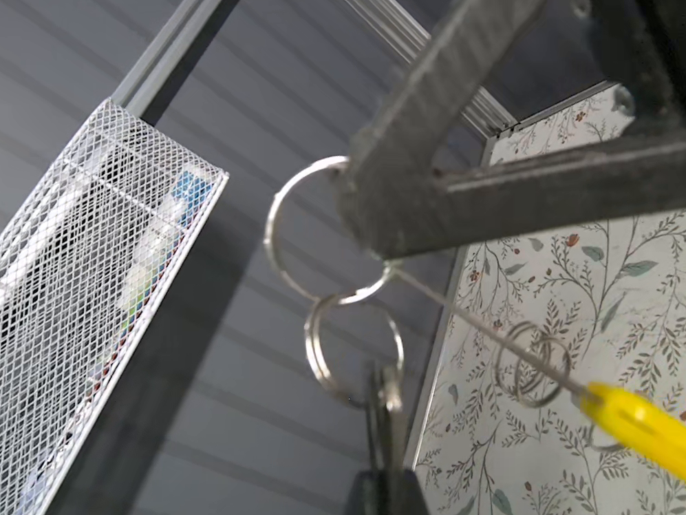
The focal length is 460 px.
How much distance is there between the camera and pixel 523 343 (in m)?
0.502

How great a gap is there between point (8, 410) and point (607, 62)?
41.8cm

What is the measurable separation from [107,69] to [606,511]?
59.6 centimetres

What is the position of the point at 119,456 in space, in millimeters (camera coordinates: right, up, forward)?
(-202, -168, 453)

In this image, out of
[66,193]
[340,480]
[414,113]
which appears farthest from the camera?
[340,480]

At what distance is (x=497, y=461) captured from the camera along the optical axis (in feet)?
1.523

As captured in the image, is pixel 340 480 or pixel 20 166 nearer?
pixel 20 166

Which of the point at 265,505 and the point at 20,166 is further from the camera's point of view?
the point at 265,505

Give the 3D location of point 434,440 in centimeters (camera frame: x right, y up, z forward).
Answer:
(11.0, -20.1, 54.9)

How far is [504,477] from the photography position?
45.0 centimetres

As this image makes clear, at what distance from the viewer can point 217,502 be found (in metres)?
0.490

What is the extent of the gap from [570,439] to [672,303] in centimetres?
14.5

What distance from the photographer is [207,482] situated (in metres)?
0.488

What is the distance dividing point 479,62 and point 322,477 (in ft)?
1.814

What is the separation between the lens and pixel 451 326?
614mm

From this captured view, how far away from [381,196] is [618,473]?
40.1cm

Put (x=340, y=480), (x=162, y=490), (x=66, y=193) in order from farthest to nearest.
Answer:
(x=340, y=480), (x=162, y=490), (x=66, y=193)

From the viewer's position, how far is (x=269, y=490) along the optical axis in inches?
20.37

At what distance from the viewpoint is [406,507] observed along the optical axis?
0.269 ft

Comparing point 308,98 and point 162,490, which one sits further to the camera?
point 308,98

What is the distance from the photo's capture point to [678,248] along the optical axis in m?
0.400

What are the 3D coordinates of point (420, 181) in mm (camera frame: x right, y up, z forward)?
(12, 11, 71)

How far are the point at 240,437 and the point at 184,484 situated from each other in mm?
64
